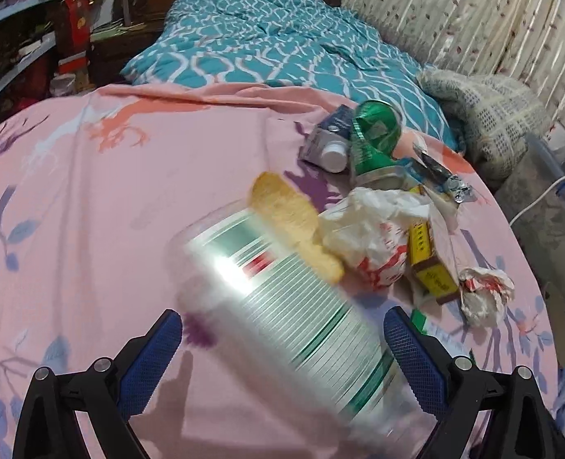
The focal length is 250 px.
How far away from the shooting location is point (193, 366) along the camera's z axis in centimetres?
13.5

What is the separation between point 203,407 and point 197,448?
0.030 meters

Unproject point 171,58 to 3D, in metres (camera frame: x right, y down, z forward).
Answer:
(-0.236, -0.370, 0.412)

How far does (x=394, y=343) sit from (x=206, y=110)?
36.6 centimetres

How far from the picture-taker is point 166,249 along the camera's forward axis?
17.9 centimetres

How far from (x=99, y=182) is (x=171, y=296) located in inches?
5.92

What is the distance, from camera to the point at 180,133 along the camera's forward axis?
28.1cm

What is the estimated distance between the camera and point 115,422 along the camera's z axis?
3.8 cm

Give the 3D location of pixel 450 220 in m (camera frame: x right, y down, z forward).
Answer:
(0.212, -0.015, 0.269)

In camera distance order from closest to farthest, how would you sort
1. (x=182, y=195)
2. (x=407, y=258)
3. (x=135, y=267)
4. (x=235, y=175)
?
(x=135, y=267), (x=407, y=258), (x=182, y=195), (x=235, y=175)

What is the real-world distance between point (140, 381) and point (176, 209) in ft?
0.531

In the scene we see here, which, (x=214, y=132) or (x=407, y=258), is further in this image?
(x=214, y=132)

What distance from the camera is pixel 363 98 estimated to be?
18.95 inches

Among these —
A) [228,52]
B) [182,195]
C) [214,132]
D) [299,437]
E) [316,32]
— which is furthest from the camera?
[316,32]

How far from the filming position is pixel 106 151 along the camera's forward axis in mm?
233

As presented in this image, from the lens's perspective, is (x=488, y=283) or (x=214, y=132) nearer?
(x=488, y=283)

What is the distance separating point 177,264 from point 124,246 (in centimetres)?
4.9

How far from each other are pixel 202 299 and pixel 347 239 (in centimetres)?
11.0

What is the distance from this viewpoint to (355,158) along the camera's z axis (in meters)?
0.236

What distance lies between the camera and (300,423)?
0.413 feet

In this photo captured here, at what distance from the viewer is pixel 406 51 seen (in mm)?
1230

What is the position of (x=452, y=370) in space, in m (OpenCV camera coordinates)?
(0.055, 0.044, 0.058)

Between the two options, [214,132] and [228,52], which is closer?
[214,132]
